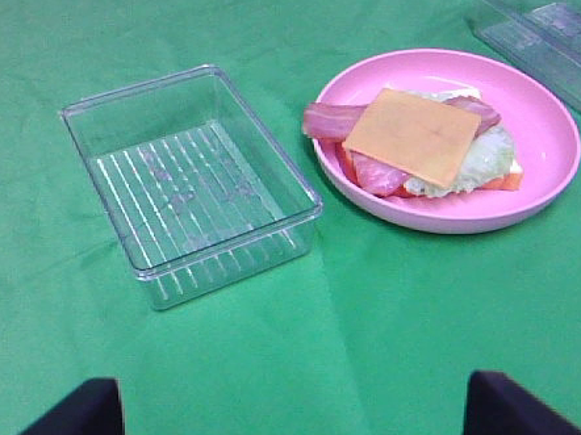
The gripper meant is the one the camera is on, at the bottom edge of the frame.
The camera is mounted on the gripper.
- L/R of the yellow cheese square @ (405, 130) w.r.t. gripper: Right
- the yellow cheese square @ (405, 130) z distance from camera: 49.5 cm
